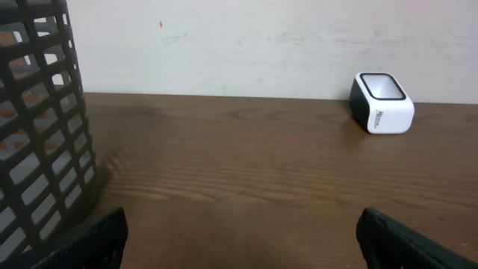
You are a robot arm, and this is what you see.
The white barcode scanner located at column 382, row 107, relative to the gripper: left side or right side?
right
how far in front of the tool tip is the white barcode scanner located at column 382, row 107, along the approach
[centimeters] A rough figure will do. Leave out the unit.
35
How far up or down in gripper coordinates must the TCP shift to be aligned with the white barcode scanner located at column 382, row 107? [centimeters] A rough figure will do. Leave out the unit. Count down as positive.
8
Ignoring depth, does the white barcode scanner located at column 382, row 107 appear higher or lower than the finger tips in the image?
higher
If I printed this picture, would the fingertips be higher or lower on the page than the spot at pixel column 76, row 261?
higher
